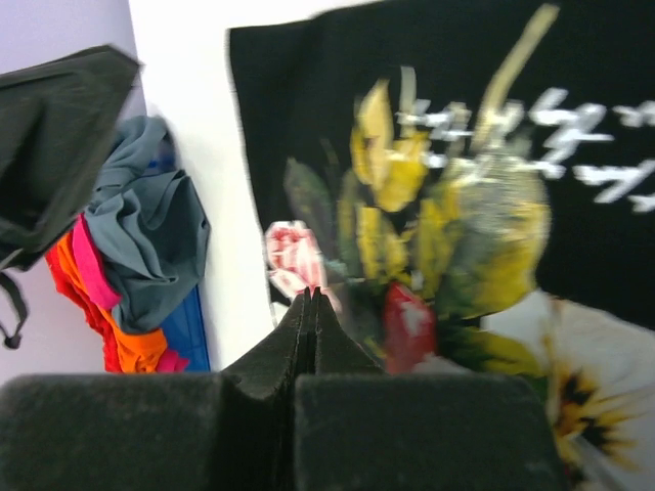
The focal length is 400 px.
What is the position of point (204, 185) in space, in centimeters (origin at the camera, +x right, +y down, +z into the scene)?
(-13.3, -6.6, 42.4)

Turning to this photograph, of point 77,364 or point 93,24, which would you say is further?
point 77,364

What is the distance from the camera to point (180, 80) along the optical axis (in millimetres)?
411

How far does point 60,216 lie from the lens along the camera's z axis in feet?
0.561

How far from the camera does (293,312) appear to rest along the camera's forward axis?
0.120m

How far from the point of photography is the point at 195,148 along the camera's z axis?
1.384 feet

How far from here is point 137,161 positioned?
1.521 ft

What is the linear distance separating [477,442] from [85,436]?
0.030m

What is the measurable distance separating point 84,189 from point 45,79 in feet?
0.154

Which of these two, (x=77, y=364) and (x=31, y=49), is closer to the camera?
(x=31, y=49)

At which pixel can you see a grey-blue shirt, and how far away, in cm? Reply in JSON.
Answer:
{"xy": [155, 230], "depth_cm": 46.5}

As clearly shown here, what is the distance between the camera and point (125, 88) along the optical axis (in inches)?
6.20

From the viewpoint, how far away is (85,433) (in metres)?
0.031

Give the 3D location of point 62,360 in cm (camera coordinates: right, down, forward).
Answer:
(-47.9, 20.2, 71.1)

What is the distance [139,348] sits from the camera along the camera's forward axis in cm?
49.6

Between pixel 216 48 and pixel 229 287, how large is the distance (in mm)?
234

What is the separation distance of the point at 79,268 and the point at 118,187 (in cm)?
11.6

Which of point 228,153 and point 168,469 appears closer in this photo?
point 168,469
